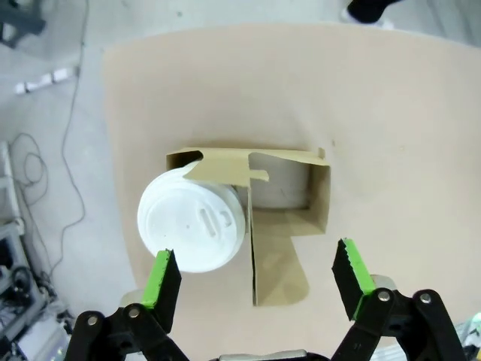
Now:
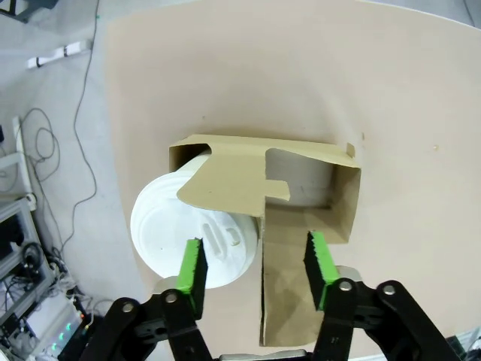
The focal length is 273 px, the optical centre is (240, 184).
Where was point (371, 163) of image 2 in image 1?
[341, 165]
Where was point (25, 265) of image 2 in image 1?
[16, 289]
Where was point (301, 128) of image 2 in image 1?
[277, 139]
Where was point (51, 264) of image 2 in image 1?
[41, 288]
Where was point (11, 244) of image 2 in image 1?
[2, 267]
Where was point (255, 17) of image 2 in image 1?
[235, 44]
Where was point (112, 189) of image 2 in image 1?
[100, 213]
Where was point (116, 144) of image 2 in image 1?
[114, 158]
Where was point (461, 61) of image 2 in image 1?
[419, 70]
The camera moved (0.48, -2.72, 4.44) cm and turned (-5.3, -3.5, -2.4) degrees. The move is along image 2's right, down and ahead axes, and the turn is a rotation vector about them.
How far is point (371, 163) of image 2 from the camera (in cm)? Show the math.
Same point in image 1: (341, 165)
Lens distortion: too large to triangulate
Estimated depth ≈ 31.7 cm
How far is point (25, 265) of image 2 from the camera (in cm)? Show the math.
Same point in image 1: (16, 289)
Lens distortion: too large to triangulate
Estimated depth ≈ 126.5 cm
